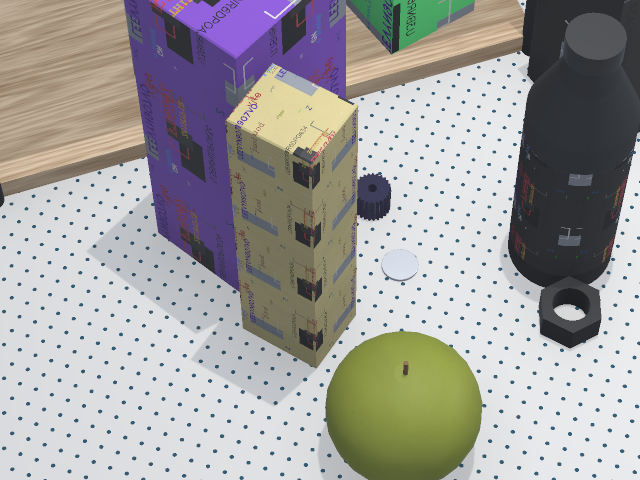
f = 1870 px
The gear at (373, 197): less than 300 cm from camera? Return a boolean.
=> true
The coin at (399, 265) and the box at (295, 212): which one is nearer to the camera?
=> the box
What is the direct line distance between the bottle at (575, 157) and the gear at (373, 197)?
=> 15.6 cm
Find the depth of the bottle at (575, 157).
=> 95.2 cm
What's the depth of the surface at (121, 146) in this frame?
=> 109.9 cm
